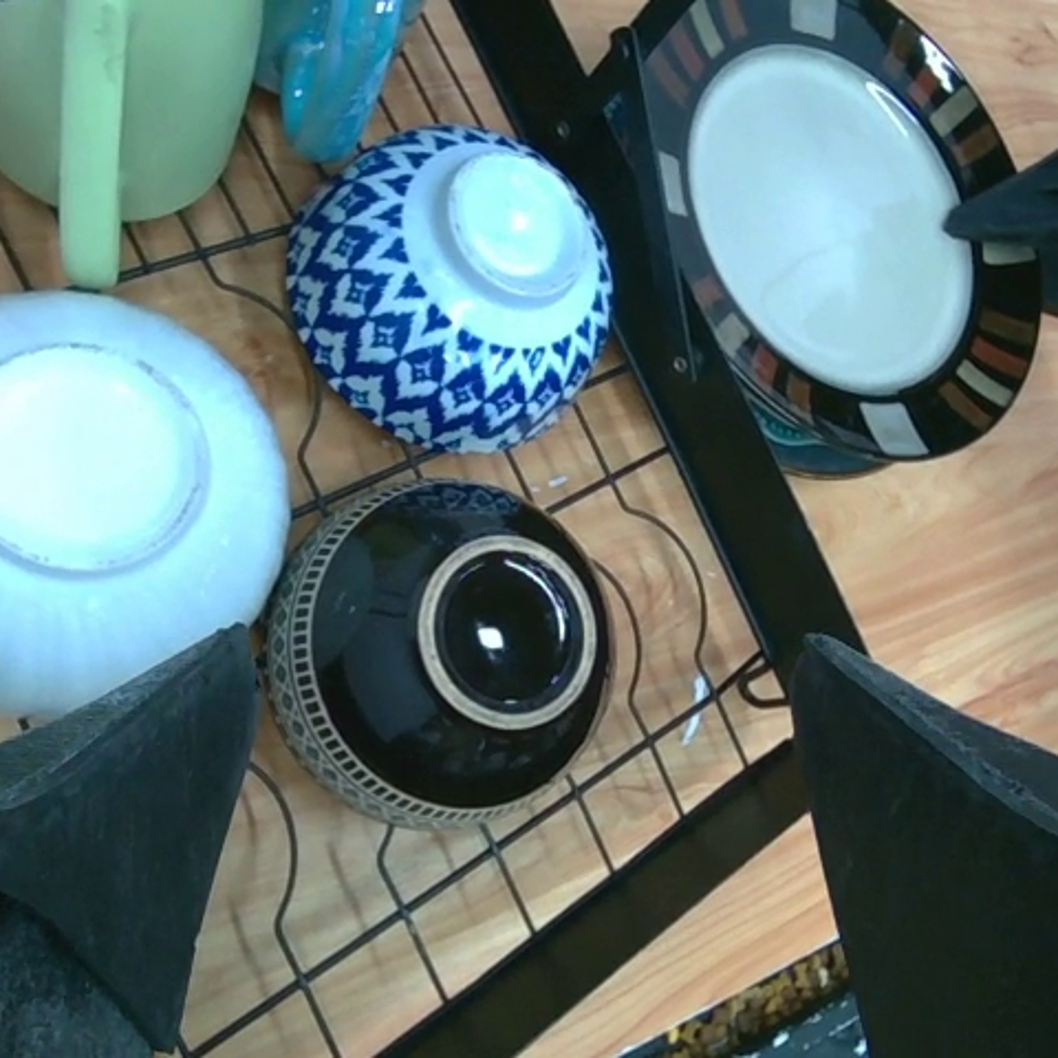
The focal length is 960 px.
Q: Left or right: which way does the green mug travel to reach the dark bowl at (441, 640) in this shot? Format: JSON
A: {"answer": "right"}
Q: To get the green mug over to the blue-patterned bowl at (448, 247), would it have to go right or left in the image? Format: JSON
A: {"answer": "right"}
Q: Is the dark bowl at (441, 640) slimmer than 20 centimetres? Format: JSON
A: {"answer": true}
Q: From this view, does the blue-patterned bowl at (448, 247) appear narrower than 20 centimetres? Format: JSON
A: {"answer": true}
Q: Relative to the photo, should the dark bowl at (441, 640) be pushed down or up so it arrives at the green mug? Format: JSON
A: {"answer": "up"}
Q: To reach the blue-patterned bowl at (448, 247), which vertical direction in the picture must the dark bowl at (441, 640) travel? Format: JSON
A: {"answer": "up"}
